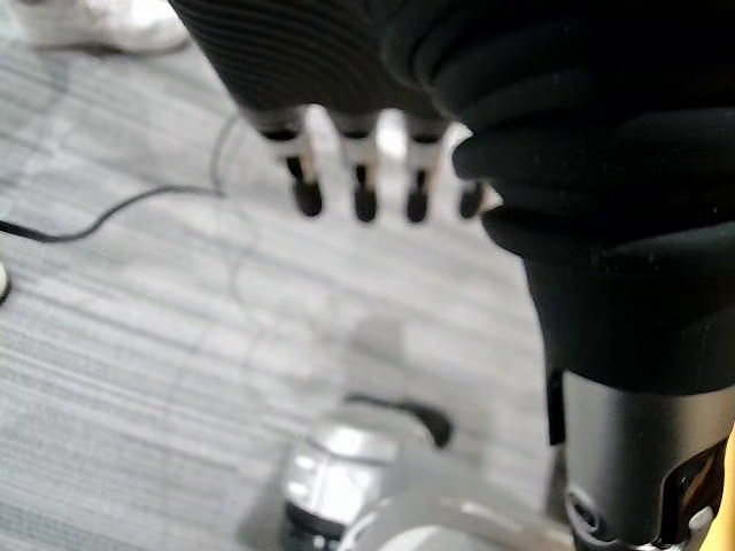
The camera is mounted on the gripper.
Q: What is the range offset of the surface at 201,390 behind the surface at 314,196, in m? Number only.
A: 0.334
Q: What's the z-distance of the surface at 230,480 from the camera, in m? Number only.
A: 0.491
Q: The surface at 423,231 or the surface at 77,257, farther from camera?
A: surface at 423,231
Q: Depth estimate for the surface at 262,172, please. Answer in m. Number only.
A: 0.605
Q: What is the depth value of the surface at 428,274, in m? Number only.
A: 0.642
Q: Report the point-to-point distance between the surface at 201,390 and the surface at 314,196. Answer in m. Number only.
A: 0.446
